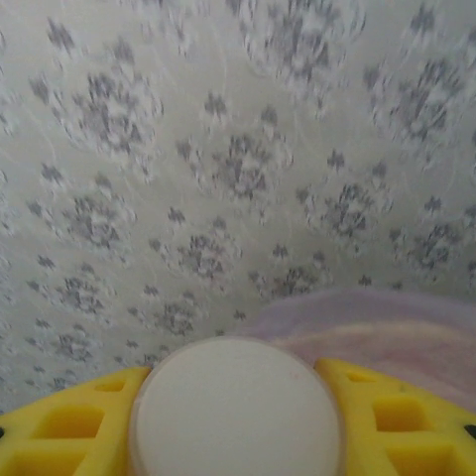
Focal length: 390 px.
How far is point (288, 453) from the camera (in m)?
0.064
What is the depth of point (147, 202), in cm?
26.9
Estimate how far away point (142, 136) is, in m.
0.235
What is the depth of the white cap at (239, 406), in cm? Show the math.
Real span ≈ 3.7 cm
Edges: (134, 406), (336, 406)
Apparent span = 336 − 134 = 202 px
Depth = focal length × real span ÷ apparent span = 390 × 3.7 ÷ 202 = 7.1 cm
